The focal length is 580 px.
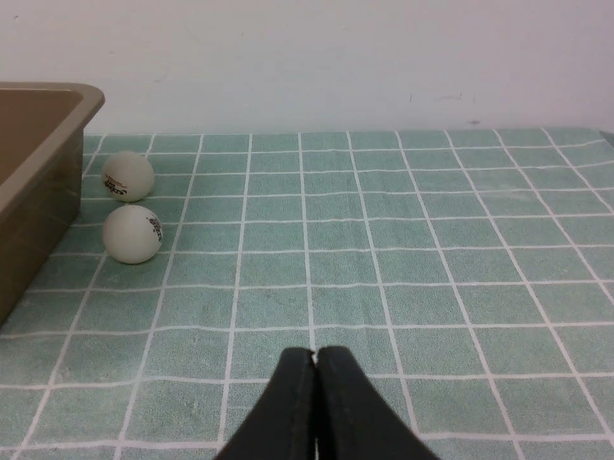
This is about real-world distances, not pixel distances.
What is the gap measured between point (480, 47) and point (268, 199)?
0.266 m

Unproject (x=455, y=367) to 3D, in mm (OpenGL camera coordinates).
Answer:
(88, -82, -347)

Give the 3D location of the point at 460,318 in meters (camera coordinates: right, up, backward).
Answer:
(0.101, -0.058, -0.383)

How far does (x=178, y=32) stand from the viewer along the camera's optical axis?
560 millimetres

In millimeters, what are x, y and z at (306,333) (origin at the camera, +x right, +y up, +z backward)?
(0, -66, -366)

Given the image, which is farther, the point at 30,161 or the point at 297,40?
the point at 297,40

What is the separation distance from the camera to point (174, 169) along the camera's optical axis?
1.802ft

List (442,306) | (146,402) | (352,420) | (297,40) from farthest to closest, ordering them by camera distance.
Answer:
(297,40)
(442,306)
(146,402)
(352,420)

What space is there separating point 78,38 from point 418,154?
34.8cm

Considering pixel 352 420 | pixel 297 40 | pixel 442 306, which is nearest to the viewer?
pixel 352 420

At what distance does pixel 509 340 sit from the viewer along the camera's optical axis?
366 mm

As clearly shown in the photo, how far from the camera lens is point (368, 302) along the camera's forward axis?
1.292 ft

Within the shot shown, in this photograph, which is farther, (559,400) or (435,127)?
(435,127)

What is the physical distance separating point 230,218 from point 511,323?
0.744 feet

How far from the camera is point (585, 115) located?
62.7 centimetres

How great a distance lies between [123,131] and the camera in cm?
62.1

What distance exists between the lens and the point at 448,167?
1.812 feet

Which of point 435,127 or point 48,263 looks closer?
point 48,263

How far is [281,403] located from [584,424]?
28.1 cm

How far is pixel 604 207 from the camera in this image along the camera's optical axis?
0.494 m

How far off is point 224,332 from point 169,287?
60mm

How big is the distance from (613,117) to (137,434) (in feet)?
1.888

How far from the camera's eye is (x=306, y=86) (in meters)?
0.597
